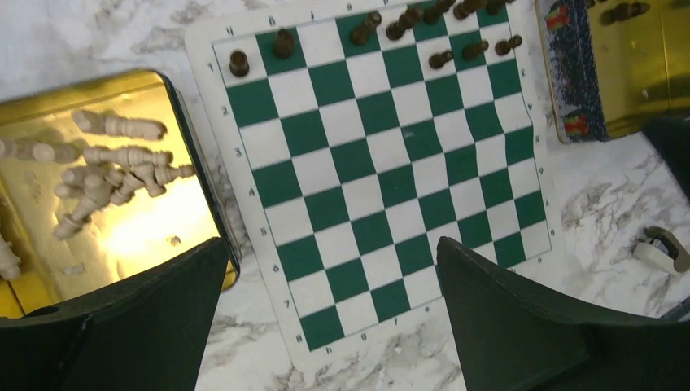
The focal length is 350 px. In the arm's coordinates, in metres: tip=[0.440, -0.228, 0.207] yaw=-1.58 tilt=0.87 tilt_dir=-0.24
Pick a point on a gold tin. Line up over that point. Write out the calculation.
Gold tin: pixel (137, 234)
Where the gripper would land: (286, 213)
Offset right in the picture ~ -0.124 m
Offset up in the picture ~ -0.014 m
Picture right, in the arm's axes = (cos(yaw), sin(yaw)) = (cos(-1.58), sin(-1.58)) = (-0.009, -1.000)
Picture up, in the arm's axes = (-sin(yaw), cos(yaw)) = (1.000, -0.009)
Move = offset right * picture right + offset up * picture up = -0.124 * (-0.009, -1.000) + (-0.014) * (1.000, -0.009) = (-0.013, 0.124) m
Target = tip + move = (0.440, -0.228) + (-0.013, 0.124) = (0.427, -0.104) m
Length of the move = sqrt((-0.013)**2 + 0.124**2) = 0.125 m
Lined up before the move (within 0.02 m)? 0.125 >= 0.02, so no
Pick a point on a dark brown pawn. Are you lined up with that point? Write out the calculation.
Dark brown pawn: pixel (283, 45)
Where the gripper would land: (286, 213)
Offset right in the picture ~ -0.004 m
Offset up in the picture ~ 0.140 m
Picture right, in the arm's axes = (cos(yaw), sin(yaw)) = (cos(-1.58), sin(-1.58)) = (-0.009, -1.000)
Picture up, in the arm's axes = (-sin(yaw), cos(yaw)) = (1.000, -0.009)
Move = offset right * picture right + offset up * picture up = -0.004 * (-0.009, -1.000) + 0.140 * (1.000, -0.009) = (0.140, 0.003) m
Target = tip + move = (0.440, -0.228) + (0.140, 0.003) = (0.580, -0.225) m
Length of the move = sqrt(0.140**2 + 0.003**2) = 0.140 m
Lined up (within 0.02 m)? 0.140 >= 0.02, so no
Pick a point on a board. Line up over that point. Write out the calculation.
Board: pixel (384, 150)
Where the gripper would land: (286, 213)
Offset right in the picture ~ 0.095 m
Offset up in the picture ~ 0.060 m
Picture right, in the arm's axes = (cos(yaw), sin(yaw)) = (cos(-1.58), sin(-1.58)) = (-0.009, -1.000)
Picture up, in the arm's axes = (-sin(yaw), cos(yaw)) = (1.000, -0.009)
Move = offset right * picture right + offset up * picture up = 0.095 * (-0.009, -1.000) + 0.060 * (1.000, -0.009) = (0.059, -0.096) m
Target = tip + move = (0.440, -0.228) + (0.059, -0.096) = (0.499, -0.324) m
Length of the move = sqrt(0.059**2 + (-0.096)**2) = 0.113 m
Lined up before the move (within 0.02 m)? 0.113 >= 0.02, so no
